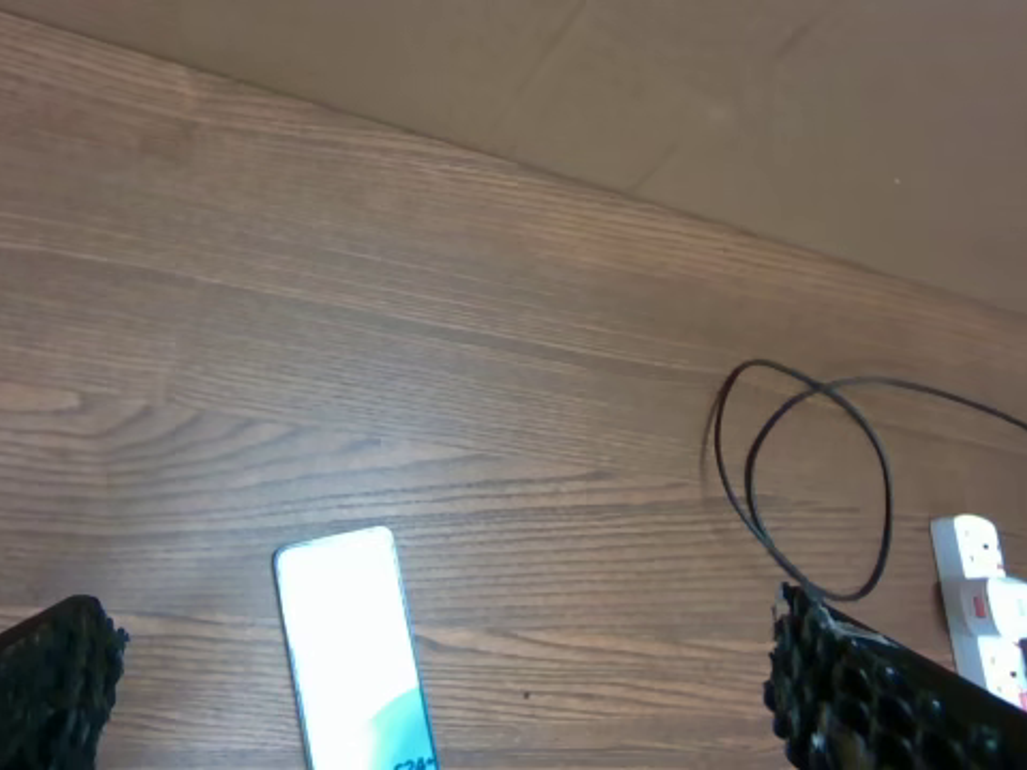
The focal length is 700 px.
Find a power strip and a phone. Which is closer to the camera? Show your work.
Power strip: at (989, 659), depth ≈ 59.7 cm
Phone: at (343, 597), depth ≈ 42.9 cm
Depths: 42.9 < 59.7
Answer: phone
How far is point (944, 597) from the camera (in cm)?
62.9
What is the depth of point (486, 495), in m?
0.49
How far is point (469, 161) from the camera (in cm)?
57.1
